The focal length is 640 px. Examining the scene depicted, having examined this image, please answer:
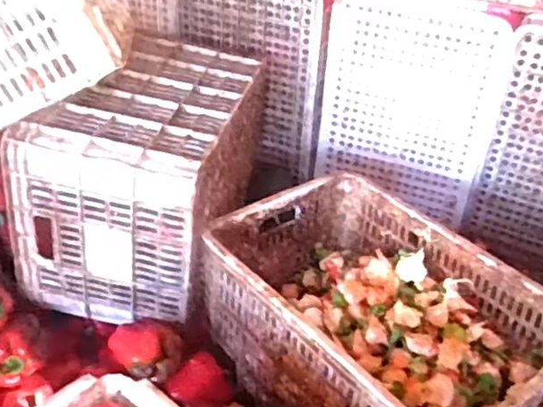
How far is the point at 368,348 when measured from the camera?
0.995 metres

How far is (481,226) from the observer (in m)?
1.420

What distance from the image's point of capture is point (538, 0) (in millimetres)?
1188

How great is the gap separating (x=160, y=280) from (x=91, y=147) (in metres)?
0.239

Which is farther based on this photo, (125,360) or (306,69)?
(306,69)

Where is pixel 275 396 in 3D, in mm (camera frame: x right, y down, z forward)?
(7, 304, 991)

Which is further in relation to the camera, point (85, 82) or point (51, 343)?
point (51, 343)

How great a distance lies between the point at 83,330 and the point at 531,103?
936mm

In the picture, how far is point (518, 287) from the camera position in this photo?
0.974m

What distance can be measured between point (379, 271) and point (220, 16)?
676 mm

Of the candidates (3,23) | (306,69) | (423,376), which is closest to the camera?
(3,23)

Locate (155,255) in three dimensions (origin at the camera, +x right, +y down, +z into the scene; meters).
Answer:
(-0.181, 0.081, 0.997)

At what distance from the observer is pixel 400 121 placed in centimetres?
135.1

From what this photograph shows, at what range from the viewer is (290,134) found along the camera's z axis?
1.488 meters

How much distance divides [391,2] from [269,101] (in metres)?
0.360

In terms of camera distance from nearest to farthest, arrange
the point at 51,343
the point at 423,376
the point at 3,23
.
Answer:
1. the point at 3,23
2. the point at 423,376
3. the point at 51,343

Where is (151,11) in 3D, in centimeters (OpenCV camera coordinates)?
(-27.3, -44.1, 148.6)

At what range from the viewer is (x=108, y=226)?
38.43 inches

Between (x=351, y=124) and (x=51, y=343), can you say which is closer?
(x=51, y=343)

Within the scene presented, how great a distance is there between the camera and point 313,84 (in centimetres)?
139.6

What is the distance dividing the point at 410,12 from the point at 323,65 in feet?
0.701

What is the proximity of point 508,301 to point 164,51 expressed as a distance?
0.778 metres

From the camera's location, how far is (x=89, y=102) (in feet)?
3.431
